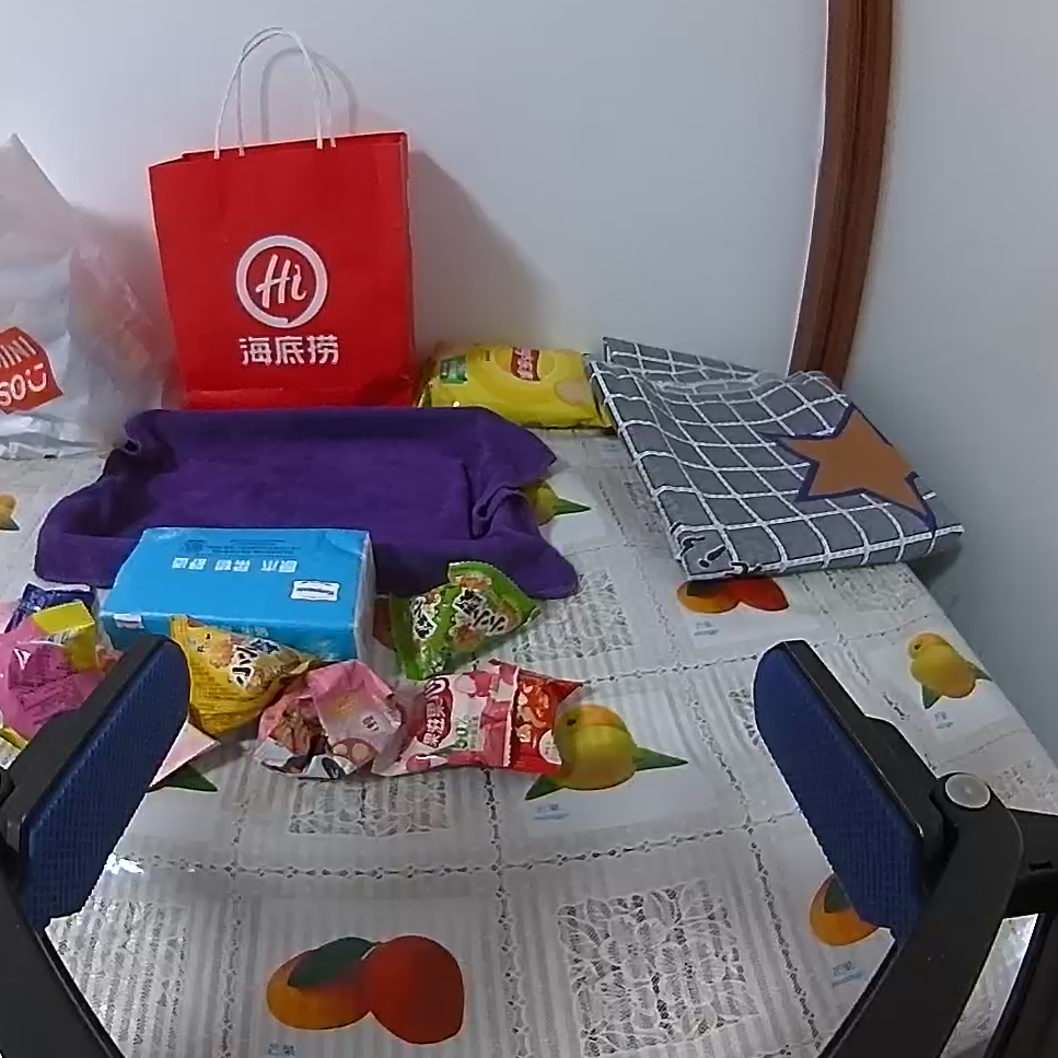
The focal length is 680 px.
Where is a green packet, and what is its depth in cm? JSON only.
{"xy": [480, 606], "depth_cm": 38.1}
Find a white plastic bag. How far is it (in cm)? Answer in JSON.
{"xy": [31, 330], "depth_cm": 51.6}
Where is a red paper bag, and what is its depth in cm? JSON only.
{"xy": [286, 246], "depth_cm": 54.8}
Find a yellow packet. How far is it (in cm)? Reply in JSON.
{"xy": [237, 671], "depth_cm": 29.7}
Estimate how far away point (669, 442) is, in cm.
55.1
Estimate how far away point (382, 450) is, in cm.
59.8
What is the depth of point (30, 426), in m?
0.574
